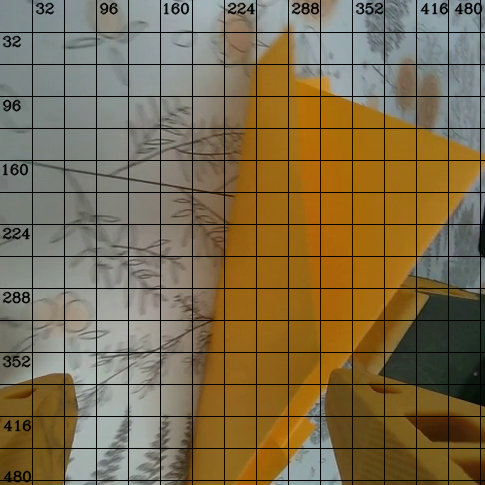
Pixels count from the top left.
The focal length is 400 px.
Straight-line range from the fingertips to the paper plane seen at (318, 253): 5.4 cm.
